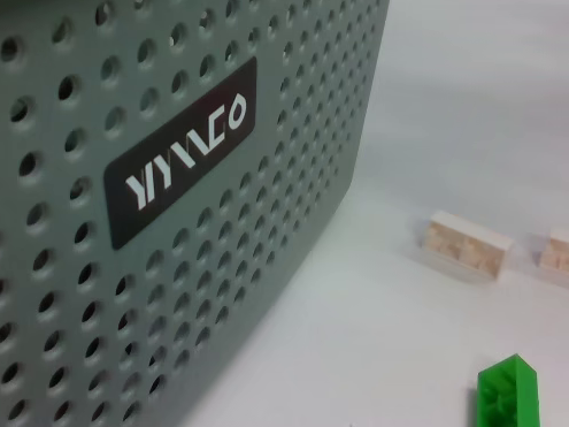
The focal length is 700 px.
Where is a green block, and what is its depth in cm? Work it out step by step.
Position in the image: (506, 401)
Edge pixels: (478, 394), (537, 394)
Size in pixels = 537 − 478 = 59 px
Physical size ≈ 1.7 cm
Depth = focal length × physical size ÷ size in pixels = 700 × 1.7 ÷ 59 = 20.2 cm
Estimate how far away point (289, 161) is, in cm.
21.1
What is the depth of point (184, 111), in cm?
14.8
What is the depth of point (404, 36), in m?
0.495
